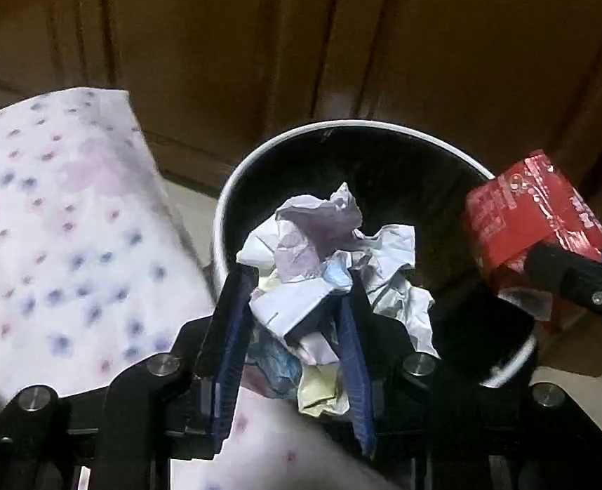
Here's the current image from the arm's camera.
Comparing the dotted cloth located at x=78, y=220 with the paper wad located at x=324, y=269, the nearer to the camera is the paper wad.
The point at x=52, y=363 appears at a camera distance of 8 inches.
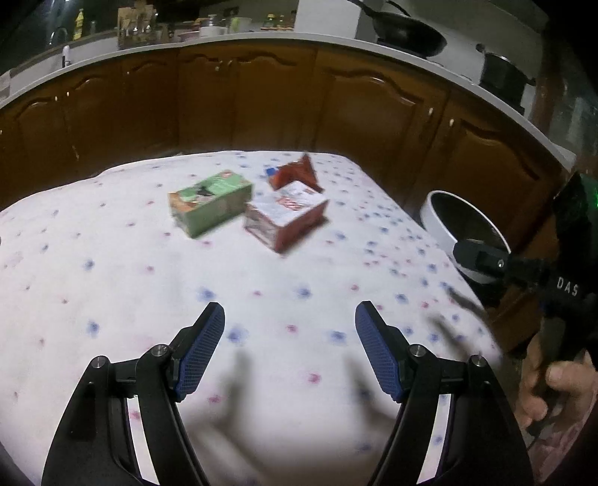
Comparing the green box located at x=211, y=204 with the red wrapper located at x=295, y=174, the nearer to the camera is the green box.
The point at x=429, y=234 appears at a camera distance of 12 inches.
